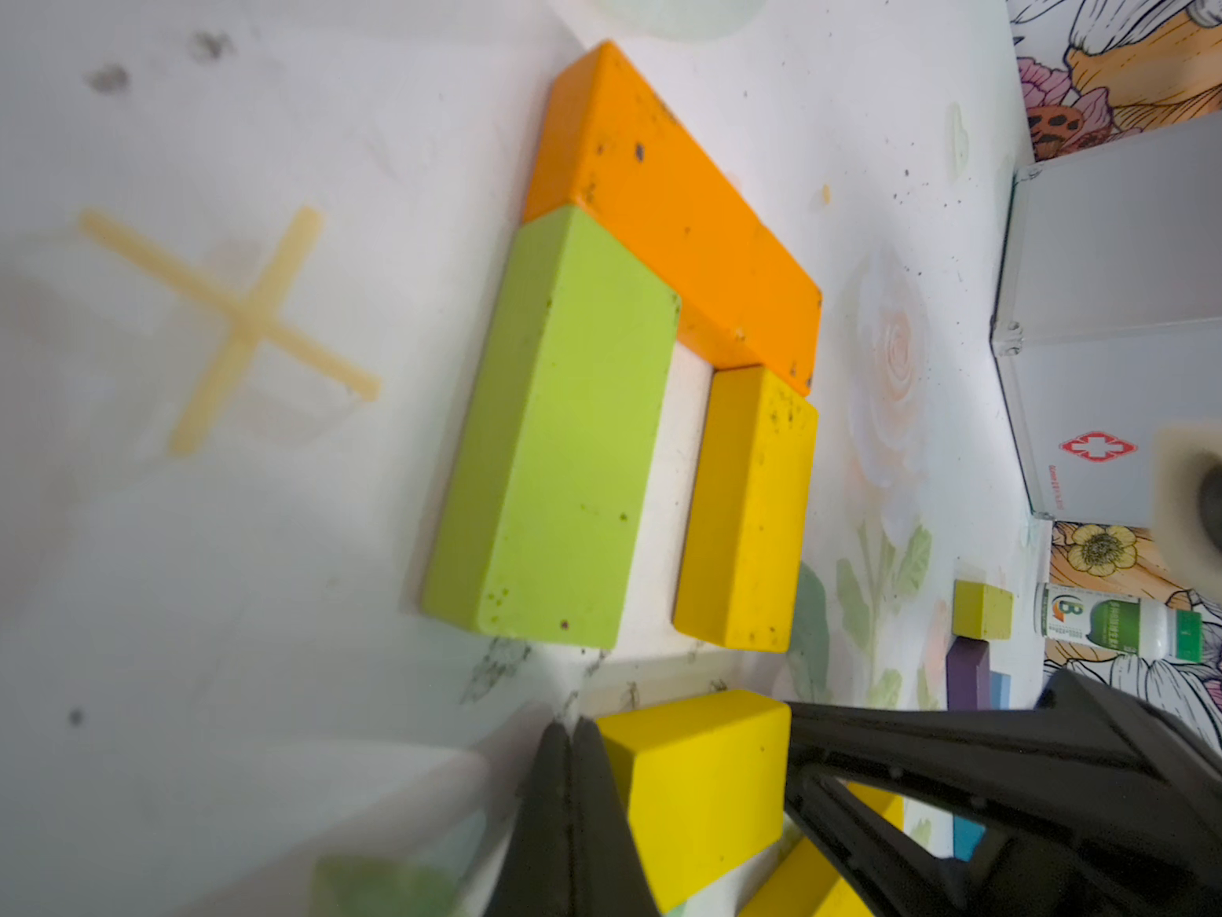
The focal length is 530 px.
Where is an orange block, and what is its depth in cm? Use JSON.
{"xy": [621, 162], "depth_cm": 8.7}
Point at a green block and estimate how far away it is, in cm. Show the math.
Position in the image: (532, 555)
Opposite edges: (515, 637), (600, 225)
Apparent size = sqrt((600 - 515)**2 + (637 - 225)**2) = 421 px
True size ~ 6.0 cm
Depth = focal length * true size / apparent size = 530 * 6.0 / 421 = 7.6 cm
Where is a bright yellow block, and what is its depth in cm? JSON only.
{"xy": [695, 754], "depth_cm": 10.5}
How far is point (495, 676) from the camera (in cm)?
8.8
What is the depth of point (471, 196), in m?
0.083
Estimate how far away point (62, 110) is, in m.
0.052
